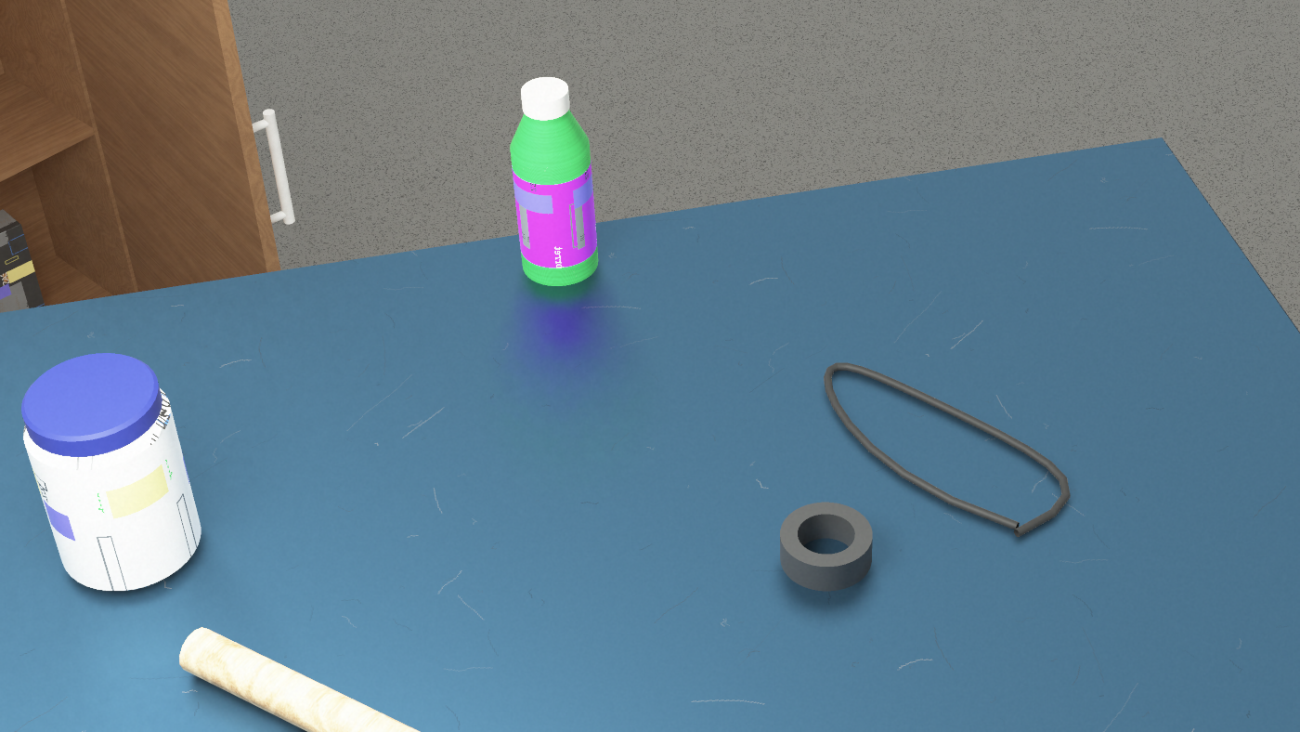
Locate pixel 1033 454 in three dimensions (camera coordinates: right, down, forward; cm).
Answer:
(22.5, 5.2, 122.5)

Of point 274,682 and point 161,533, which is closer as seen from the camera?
point 274,682

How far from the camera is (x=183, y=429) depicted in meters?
1.284

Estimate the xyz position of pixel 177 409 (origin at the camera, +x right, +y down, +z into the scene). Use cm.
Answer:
(-29.4, 2.7, 129.9)

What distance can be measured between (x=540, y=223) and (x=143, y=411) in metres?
0.327

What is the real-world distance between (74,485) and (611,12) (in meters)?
2.440

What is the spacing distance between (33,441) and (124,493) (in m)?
0.055

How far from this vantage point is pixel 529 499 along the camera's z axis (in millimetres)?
1221

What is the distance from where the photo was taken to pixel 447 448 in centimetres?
125.9

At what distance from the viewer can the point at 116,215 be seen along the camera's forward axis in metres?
2.353

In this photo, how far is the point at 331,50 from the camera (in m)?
3.405

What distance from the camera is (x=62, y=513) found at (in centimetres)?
113.9

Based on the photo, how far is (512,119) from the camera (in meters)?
3.221

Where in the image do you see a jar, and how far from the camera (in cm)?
[110, 471], 111.6 cm

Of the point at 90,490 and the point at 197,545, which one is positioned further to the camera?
the point at 197,545

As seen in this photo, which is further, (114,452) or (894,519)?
(894,519)

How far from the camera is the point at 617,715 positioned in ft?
3.579

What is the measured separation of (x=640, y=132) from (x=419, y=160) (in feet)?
1.108
